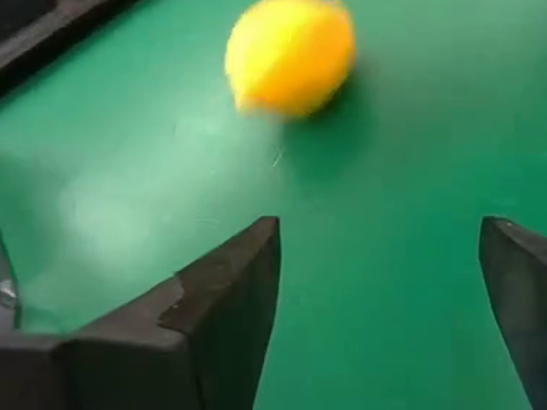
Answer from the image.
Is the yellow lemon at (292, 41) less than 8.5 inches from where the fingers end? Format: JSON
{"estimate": true}
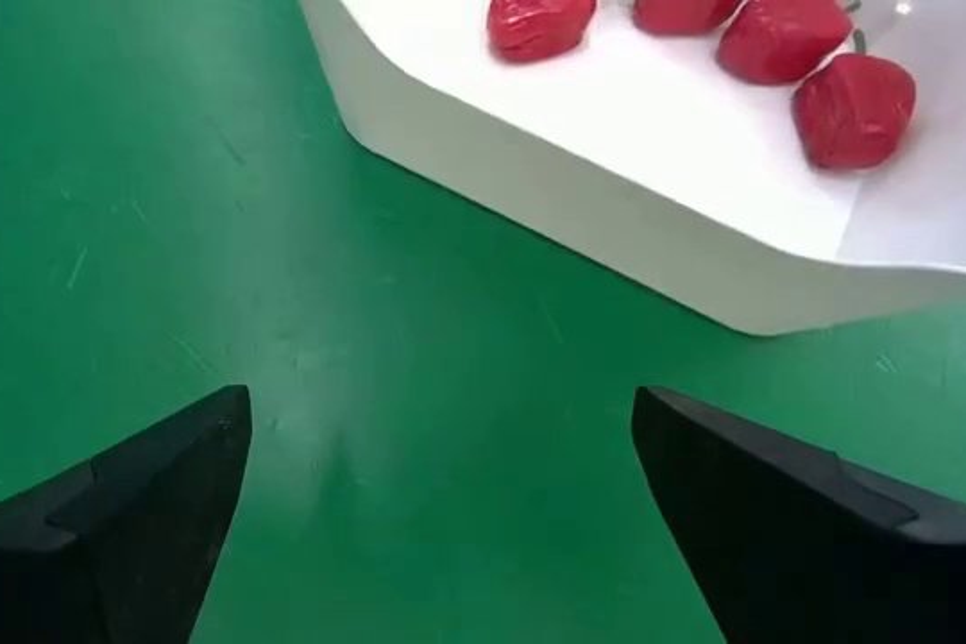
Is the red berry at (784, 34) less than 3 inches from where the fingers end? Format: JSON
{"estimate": false}
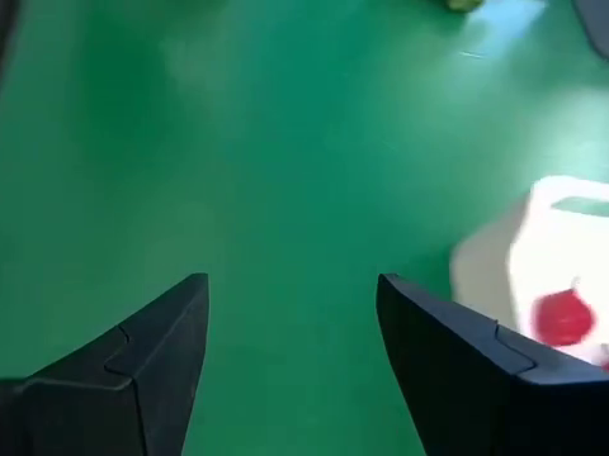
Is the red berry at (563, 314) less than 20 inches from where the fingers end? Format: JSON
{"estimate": true}
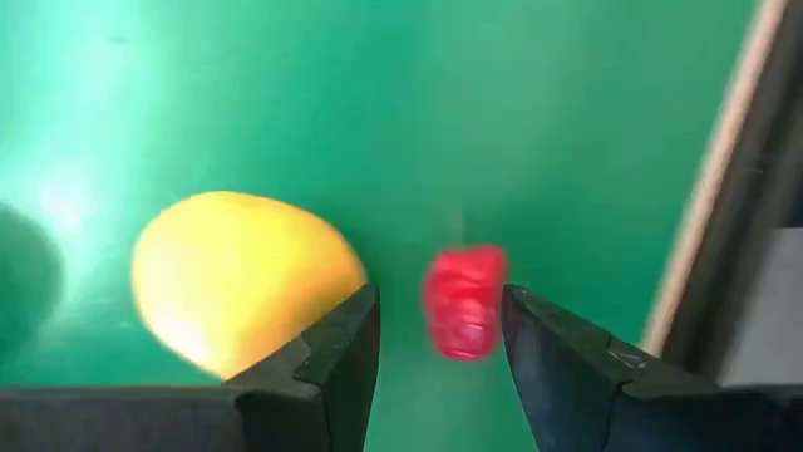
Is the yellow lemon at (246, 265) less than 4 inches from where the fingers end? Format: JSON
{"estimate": true}
